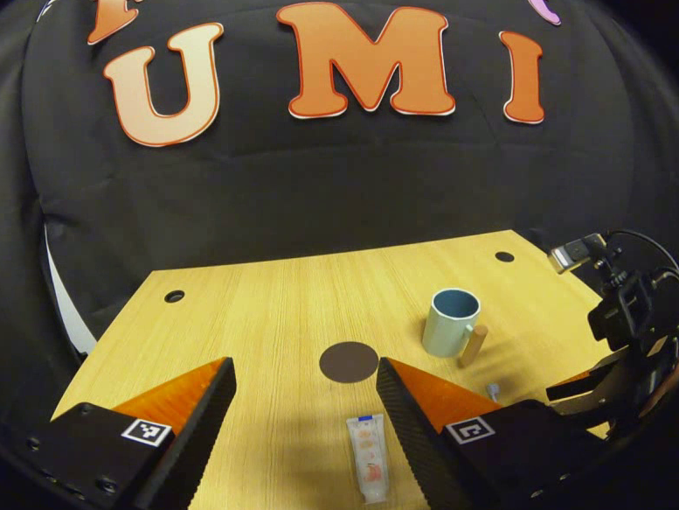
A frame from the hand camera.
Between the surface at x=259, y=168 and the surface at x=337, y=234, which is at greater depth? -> Probably the surface at x=337, y=234.
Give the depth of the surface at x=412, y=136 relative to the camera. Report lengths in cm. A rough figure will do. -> About 64 centimetres.
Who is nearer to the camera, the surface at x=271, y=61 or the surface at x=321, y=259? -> That would be the surface at x=271, y=61.
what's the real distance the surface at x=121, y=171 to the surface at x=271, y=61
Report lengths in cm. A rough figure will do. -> I'd say 52 centimetres.
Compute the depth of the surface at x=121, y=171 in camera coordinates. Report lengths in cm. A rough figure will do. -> Depth: 56 centimetres.
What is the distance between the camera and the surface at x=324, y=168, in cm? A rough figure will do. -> Estimated at 66 centimetres.
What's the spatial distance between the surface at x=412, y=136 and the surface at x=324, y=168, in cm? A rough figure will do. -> Close to 25 centimetres.
